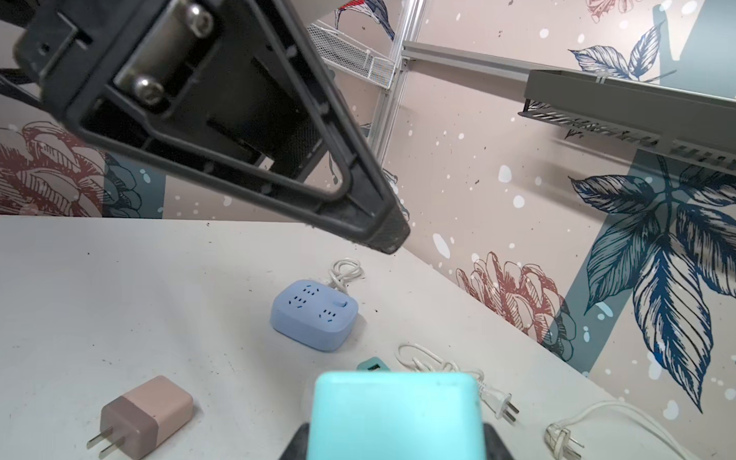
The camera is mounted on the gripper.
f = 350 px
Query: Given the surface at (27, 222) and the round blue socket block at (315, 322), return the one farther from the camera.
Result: surface at (27, 222)
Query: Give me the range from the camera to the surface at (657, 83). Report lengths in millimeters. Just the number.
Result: 509
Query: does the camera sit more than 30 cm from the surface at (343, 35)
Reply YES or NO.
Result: YES
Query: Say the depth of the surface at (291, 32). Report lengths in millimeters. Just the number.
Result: 97
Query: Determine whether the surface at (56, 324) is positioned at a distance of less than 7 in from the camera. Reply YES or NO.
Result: NO
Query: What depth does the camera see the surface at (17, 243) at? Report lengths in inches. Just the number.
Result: 17.7
